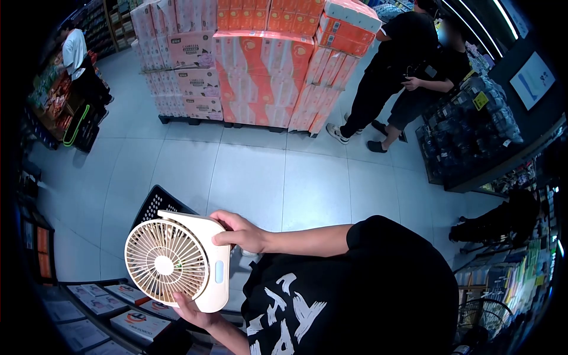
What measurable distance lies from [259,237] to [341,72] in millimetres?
1085

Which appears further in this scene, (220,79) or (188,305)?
(220,79)

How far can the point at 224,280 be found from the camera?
0.924 ft

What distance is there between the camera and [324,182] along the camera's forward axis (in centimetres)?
163.7

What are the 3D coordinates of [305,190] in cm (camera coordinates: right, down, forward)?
(9.3, 10.0, 158.2)

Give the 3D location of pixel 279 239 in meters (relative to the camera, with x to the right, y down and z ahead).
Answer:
(-0.028, 0.110, 0.319)

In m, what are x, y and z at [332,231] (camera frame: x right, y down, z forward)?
(0.078, 0.107, 0.359)

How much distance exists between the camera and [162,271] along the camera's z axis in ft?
0.734

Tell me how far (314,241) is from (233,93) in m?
1.225

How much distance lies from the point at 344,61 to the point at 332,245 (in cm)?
102.9

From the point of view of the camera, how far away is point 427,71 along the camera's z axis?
1.003 meters

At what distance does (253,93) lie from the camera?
1.205 metres

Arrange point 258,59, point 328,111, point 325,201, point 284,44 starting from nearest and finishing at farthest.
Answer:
point 284,44
point 258,59
point 328,111
point 325,201

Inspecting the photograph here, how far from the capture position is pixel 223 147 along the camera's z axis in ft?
5.089

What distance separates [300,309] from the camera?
0.714 feet

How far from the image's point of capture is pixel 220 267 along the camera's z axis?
0.918 feet

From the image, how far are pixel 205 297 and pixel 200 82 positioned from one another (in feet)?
4.474

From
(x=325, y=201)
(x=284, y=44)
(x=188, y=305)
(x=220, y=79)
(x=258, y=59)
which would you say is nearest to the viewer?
(x=188, y=305)

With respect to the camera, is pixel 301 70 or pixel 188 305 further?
pixel 301 70

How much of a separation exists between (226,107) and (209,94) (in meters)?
0.188

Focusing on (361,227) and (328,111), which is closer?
(361,227)

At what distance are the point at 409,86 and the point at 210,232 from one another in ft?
4.526

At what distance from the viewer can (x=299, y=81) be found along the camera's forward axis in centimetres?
111.2
